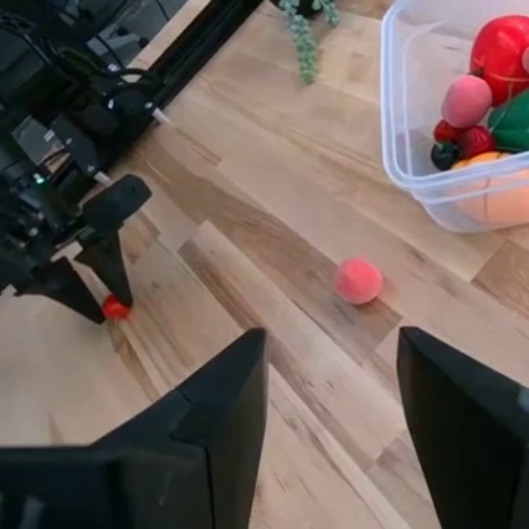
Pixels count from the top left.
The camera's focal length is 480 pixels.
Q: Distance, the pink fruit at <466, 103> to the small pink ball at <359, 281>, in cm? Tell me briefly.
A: About 13.9cm.
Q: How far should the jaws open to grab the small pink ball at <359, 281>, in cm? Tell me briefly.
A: About 3.2cm, judging by the image.
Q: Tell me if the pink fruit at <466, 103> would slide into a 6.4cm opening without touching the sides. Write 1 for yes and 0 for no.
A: 1
